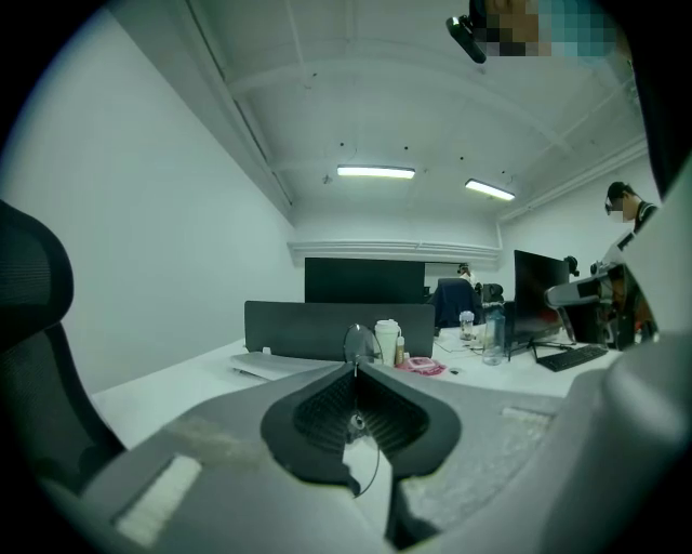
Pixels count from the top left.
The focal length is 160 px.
which nearer point 440,153 or point 235,253: point 235,253
d_depth(point 423,232, point 396,148): 1.11 m
spatial distance point 396,148 to point 452,169: 1.12 m
